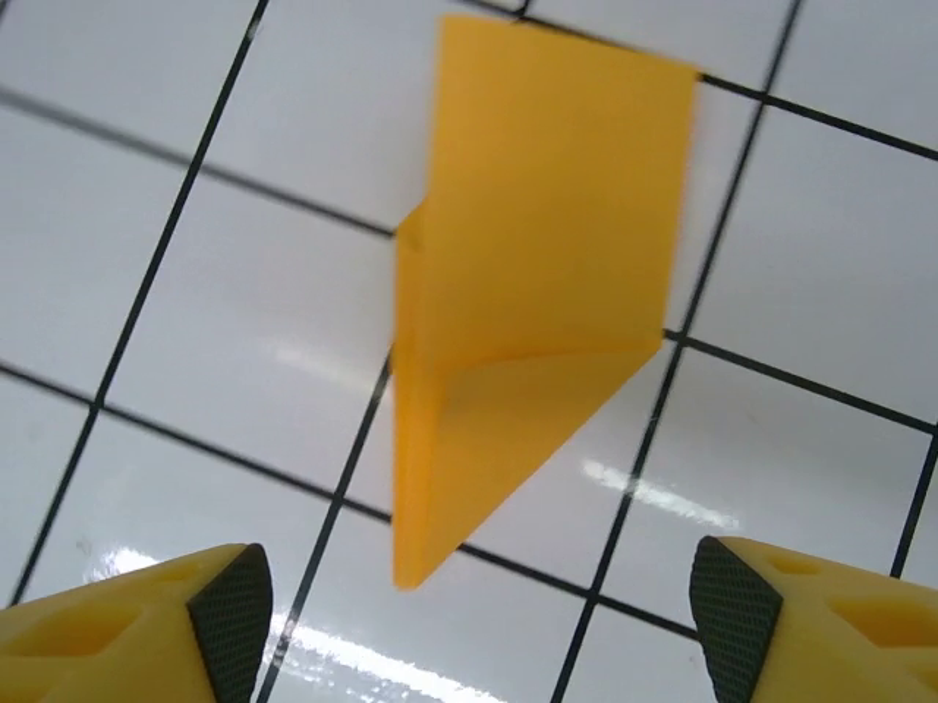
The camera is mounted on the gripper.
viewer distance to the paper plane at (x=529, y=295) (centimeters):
20.0
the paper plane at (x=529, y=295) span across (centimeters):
10.2
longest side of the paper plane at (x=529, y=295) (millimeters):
166
